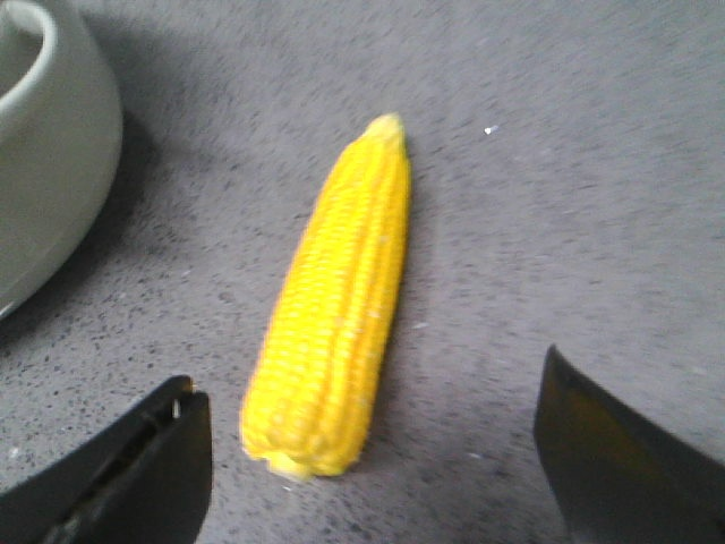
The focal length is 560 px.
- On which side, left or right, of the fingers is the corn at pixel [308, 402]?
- left
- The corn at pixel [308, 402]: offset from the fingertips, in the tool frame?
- 2.2 centimetres left, 4.7 centimetres down and 7.1 centimetres forward
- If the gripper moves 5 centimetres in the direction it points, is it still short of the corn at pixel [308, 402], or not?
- yes
